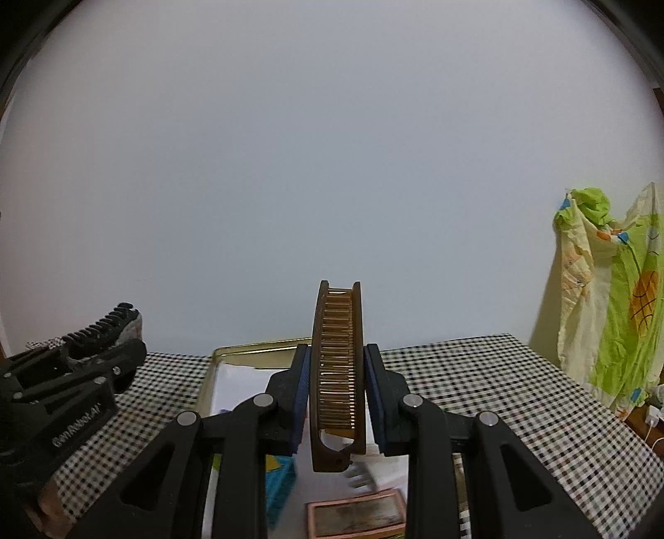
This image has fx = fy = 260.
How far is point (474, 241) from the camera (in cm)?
37.8
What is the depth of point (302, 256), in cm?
38.2
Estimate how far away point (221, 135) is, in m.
0.323
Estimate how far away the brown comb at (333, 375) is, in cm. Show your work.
True span ≈ 2.1 cm
Edges: (310, 376), (363, 375)
Span in the image = √((363 − 310)² + (376 − 375)²) = 53 px
Depth = focal length × true span / span in the image = 260 × 2.1 / 53 = 10.3 cm
